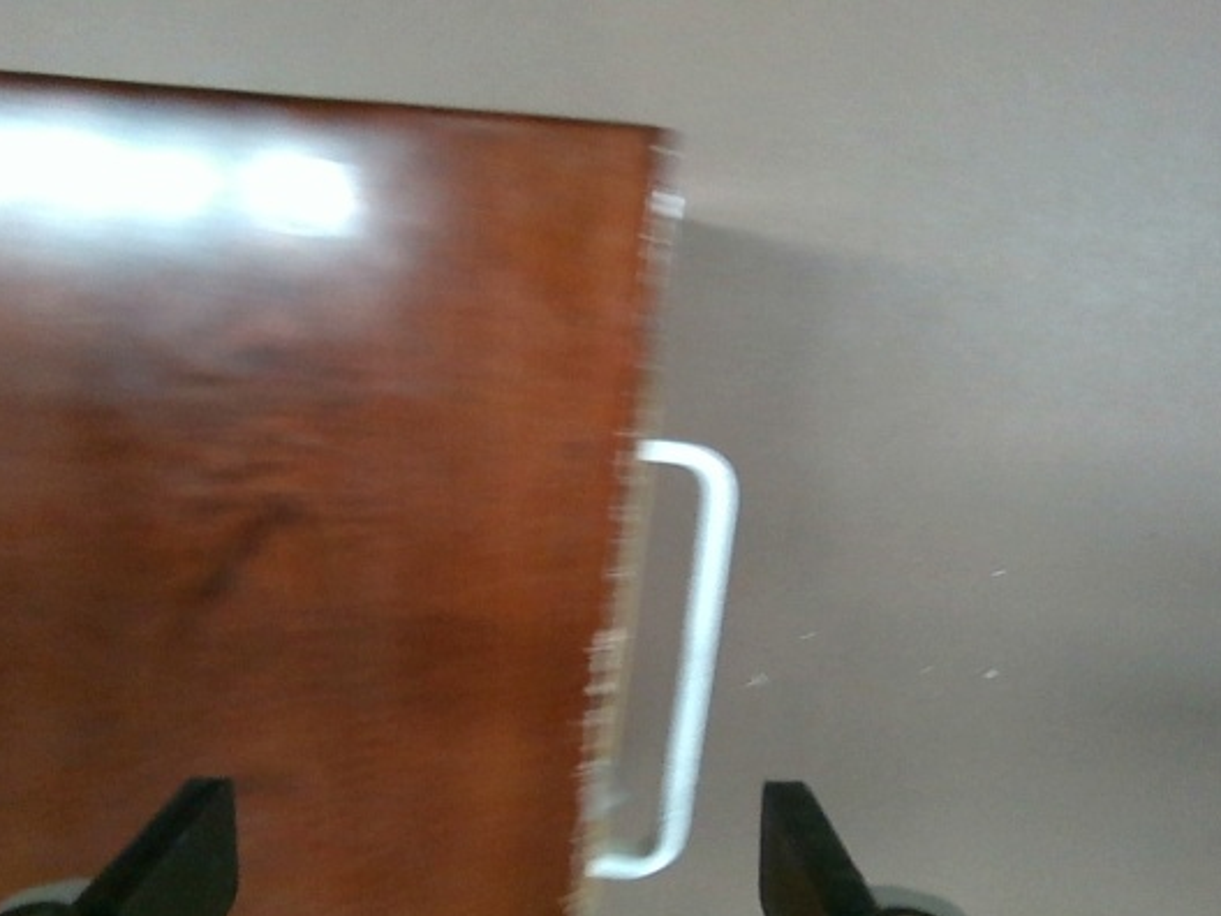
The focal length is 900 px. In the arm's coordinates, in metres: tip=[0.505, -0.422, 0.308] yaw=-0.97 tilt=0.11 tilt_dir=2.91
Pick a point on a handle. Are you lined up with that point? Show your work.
Handle: at (708, 466)
Going straight down, the gripper lands at: (546, 644)
Gap right in the picture ≈ 0.065 m
Gap up in the picture ≈ 0.024 m
Picture right, in the arm's axes = (cos(yaw), sin(yaw)) = (cos(-0.97), sin(-0.97)) = (0.565, -0.825)
Picture up, in the arm's axes = (-sin(yaw), cos(yaw)) = (0.825, 0.565)
Move = gap right * picture right + gap up * picture up = 0.065 * (0.565, -0.825) + 0.024 * (0.825, 0.565) = (0.057, -0.040) m
Goal = tip + move = (0.505, -0.422) + (0.057, -0.040) = (0.562, -0.462) m
Distance to move = sqrt(0.057^2 + (-0.040)^2) = 0.070 m
Lined up (within 0.02 m)? 0.070 >= 0.02, so no
